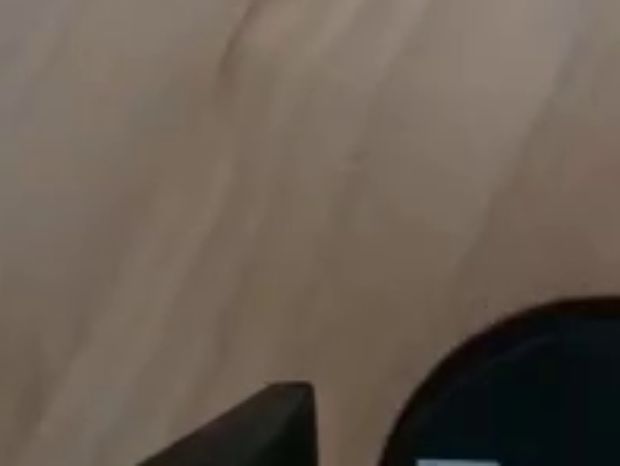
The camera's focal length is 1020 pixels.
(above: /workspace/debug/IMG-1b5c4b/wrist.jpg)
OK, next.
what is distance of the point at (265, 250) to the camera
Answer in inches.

5.9 inches

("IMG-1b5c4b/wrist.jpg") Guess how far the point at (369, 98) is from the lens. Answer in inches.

5.8 inches

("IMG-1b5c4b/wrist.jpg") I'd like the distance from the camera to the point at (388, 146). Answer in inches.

5.8 inches

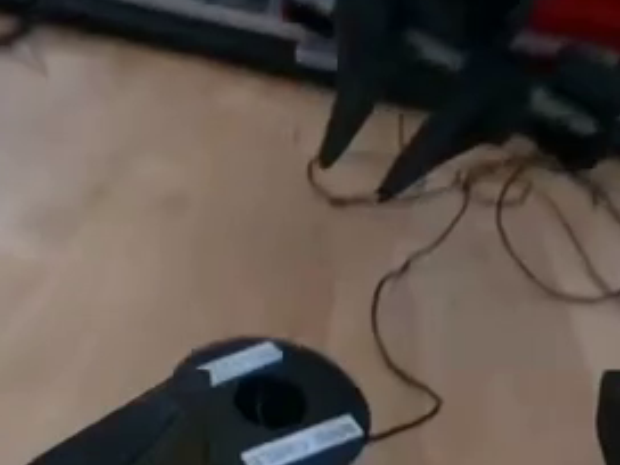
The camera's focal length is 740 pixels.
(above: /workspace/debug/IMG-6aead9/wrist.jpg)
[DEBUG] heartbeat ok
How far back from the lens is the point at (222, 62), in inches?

25.6 inches

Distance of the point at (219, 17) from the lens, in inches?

28.1 inches

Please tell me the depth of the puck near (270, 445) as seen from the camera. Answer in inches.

9.0 inches

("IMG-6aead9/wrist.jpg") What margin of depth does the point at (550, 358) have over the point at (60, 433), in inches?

3.8 inches

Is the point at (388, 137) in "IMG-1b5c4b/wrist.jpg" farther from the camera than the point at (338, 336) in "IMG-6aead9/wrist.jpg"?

no

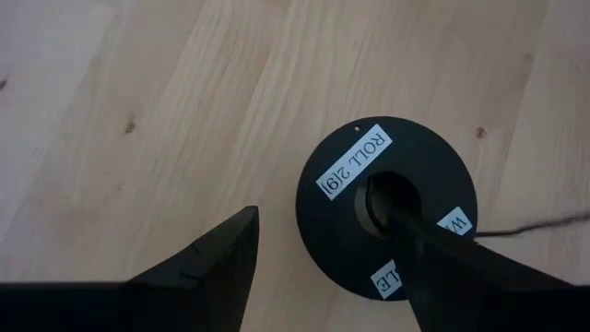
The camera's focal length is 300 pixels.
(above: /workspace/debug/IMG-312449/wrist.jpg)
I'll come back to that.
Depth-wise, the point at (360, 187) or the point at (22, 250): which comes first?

the point at (360, 187)

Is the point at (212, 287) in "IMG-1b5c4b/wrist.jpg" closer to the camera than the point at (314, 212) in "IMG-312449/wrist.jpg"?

no

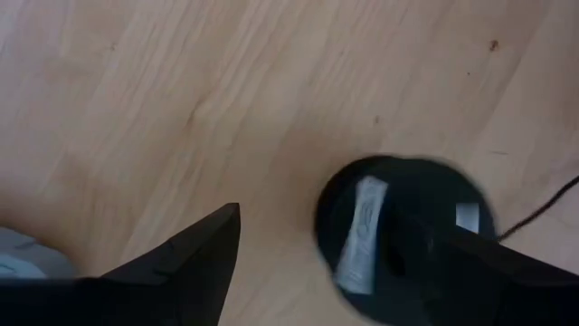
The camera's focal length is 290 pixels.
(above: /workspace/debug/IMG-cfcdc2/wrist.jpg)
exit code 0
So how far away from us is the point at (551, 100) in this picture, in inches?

5.8 inches

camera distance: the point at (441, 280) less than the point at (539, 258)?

yes

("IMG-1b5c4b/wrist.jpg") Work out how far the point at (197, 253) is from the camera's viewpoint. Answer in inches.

6.0 inches

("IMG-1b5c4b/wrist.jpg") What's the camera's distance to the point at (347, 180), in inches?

5.8 inches

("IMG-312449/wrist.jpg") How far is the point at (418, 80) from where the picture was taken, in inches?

6.0 inches

